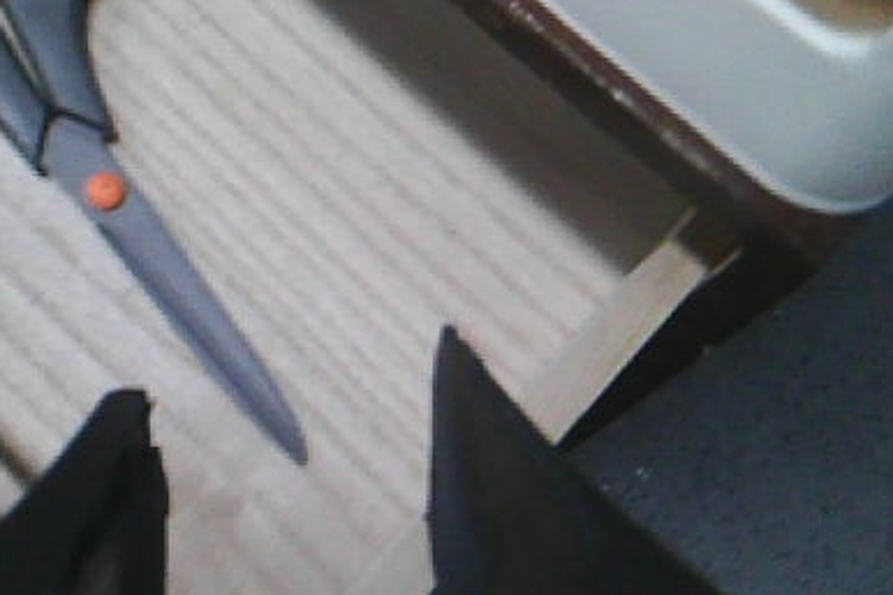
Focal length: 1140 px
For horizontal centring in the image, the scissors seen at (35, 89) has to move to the right.
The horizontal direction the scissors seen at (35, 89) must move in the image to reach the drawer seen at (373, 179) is right.
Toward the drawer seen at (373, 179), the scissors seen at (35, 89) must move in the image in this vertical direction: down.
